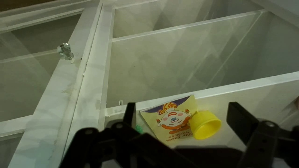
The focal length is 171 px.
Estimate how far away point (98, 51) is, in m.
0.441
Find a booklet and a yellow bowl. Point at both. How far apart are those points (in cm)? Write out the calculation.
Booklet: at (173, 119), depth ~ 34.4 cm
Yellow bowl: at (205, 124), depth ~ 33.2 cm
Offset across the image ~ 6.2 cm
Depth offset = 34.4 - 33.2 = 1.2 cm
Distance = sqrt(offset across the image**2 + depth offset**2) = sqrt(6.2**2 + 1.2**2) = 6.3 cm
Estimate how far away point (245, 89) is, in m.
0.315
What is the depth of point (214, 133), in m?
0.342
